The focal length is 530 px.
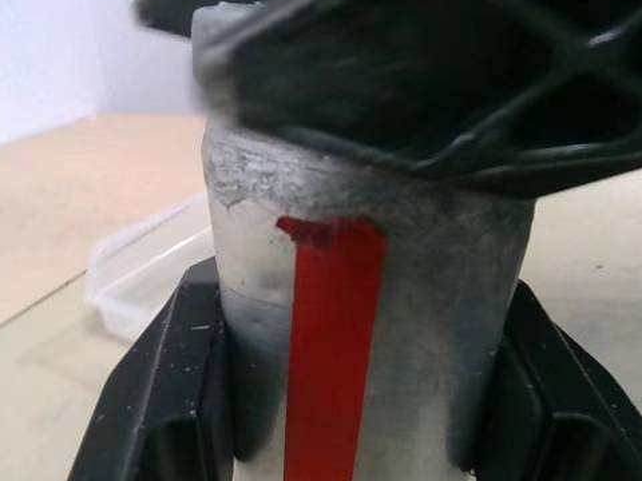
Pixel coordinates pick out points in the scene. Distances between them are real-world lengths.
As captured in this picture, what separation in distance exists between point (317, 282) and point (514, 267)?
0.081 ft

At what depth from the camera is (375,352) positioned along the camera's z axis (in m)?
0.062

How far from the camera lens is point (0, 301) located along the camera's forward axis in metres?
0.277

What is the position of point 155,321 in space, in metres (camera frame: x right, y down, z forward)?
(-0.023, 0.011, 0.072)

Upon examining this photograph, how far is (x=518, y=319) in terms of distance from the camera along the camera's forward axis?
7.5 cm

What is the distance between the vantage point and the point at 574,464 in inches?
2.50

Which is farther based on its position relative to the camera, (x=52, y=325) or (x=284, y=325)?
(x=52, y=325)

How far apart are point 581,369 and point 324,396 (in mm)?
32

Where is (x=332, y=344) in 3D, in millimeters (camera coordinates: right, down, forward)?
(1, 12, 62)

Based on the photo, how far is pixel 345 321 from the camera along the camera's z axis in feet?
0.200

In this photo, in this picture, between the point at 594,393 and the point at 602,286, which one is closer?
the point at 594,393

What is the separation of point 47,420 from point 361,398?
183 mm

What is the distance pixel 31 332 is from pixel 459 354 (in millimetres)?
248

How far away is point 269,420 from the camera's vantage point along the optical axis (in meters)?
0.072

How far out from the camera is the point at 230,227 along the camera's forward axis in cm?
6.4

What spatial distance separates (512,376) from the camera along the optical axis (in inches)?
2.69

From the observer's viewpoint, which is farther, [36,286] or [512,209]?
[36,286]
